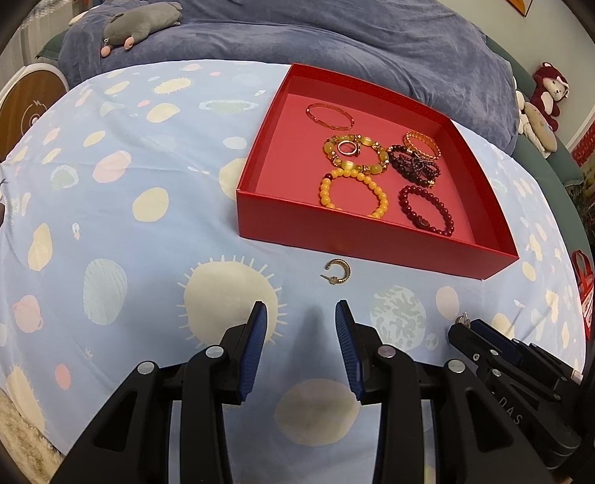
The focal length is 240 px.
The range from the camera to the surface at <355, 148> is 231 millimeters.
The range from the camera to the surface at <291, 58> is 630 millimeters.
The range from the camera to the red box at <361, 234> is 145 millimeters.
The range from the camera to the sheet at <144, 225> is 154 millimeters.
The range from the camera to the surface at <493, 179> is 307 millimeters.
